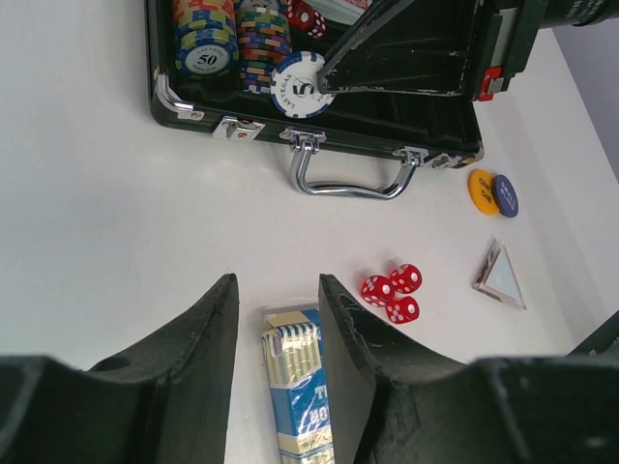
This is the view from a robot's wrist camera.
> Tell me the distance from the camera to the spot at pixel <1, 81>.
20.9 centimeters
> The spot at pixel <338, 288> is how far from the camera?
12.9 centimeters
> What's the range from the camera to the spot at pixel <597, 177>?
61.5 centimeters
> Estimate depth: the spot at pixel <549, 161>.
54.2 centimeters
> Of the spot at pixel <460, 300> and the spot at pixel <111, 154>, which sits deeper in the scene?
the spot at pixel <460, 300>
